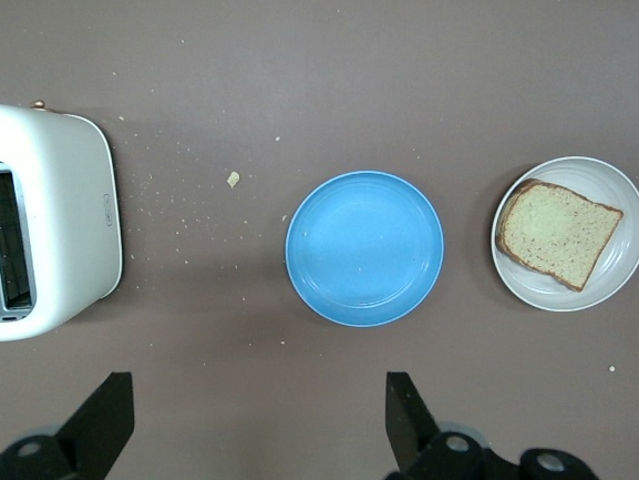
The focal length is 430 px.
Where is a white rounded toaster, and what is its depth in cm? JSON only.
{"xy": [34, 166], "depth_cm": 38.3}
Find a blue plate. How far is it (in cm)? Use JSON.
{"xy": [364, 249], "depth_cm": 55.3}
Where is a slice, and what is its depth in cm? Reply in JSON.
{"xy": [554, 231], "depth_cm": 53.5}
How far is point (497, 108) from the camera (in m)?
0.538
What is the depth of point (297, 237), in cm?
54.4
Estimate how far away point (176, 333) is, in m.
0.570
